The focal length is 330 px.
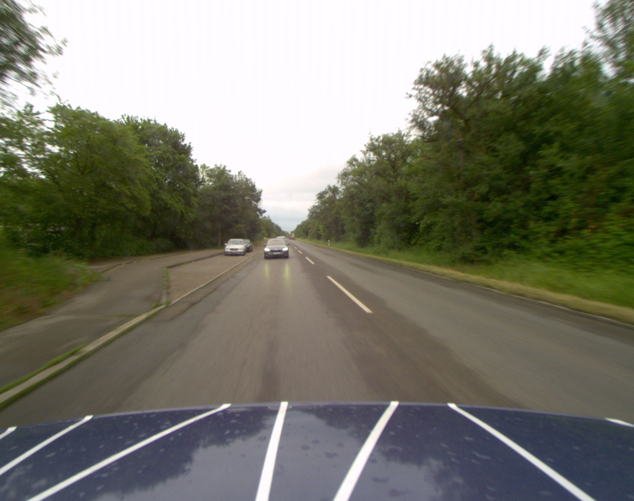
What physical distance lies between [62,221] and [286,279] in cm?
2000

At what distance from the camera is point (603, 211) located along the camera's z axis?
38.6 feet

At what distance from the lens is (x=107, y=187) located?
80.5 ft

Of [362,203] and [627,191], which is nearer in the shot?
[627,191]

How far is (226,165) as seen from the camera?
47210 mm

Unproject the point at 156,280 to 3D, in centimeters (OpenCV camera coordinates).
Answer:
(-591, 108, 1136)

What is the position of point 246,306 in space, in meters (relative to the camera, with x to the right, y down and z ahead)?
(-1.81, 1.37, 7.99)

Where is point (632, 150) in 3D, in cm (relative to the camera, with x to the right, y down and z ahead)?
(953, -308, 1096)

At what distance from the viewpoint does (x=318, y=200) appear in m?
67.3

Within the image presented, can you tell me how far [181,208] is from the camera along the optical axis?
33.9 meters

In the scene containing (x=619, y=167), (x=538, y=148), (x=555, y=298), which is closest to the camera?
(x=555, y=298)

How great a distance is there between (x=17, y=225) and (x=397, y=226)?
85.4 feet

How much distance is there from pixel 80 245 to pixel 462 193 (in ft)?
83.1

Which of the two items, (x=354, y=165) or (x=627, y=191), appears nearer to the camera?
(x=627, y=191)

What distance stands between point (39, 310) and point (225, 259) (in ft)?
57.8

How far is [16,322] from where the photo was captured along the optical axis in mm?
5608

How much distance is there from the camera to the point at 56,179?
18.8 meters

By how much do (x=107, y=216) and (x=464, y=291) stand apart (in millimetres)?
25905

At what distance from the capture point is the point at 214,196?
4407cm

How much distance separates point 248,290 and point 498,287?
817cm

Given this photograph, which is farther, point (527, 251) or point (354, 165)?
point (354, 165)

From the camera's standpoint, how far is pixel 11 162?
1322 cm

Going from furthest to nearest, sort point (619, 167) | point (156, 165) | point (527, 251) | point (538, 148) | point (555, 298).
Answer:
point (156, 165) > point (538, 148) > point (527, 251) > point (619, 167) > point (555, 298)
